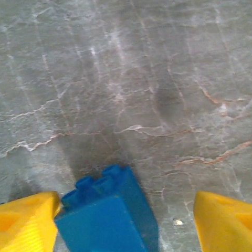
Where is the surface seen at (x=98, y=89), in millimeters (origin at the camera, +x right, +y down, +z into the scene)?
(-15, -19, 106)

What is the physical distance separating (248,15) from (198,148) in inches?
2.57

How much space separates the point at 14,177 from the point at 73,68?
0.07 meters

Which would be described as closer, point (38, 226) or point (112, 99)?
point (38, 226)

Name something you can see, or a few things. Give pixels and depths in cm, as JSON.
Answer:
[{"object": "blue lego", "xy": [107, 221], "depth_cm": 8.1}]

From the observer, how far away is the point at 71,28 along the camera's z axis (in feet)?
0.34

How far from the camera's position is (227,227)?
65mm

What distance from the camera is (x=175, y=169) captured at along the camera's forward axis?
4.17 inches

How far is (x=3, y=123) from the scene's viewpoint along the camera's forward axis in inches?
4.60

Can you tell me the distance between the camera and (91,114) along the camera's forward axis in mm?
109

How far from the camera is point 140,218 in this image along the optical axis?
0.09m

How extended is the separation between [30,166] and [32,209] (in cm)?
5.0

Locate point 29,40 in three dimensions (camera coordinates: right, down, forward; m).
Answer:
(-0.051, -0.046, 0.108)

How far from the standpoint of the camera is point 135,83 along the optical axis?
103 millimetres

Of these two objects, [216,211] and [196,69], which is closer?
[216,211]

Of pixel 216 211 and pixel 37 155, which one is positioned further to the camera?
pixel 37 155

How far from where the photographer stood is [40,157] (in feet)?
0.38

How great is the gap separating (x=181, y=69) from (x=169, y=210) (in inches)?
2.89
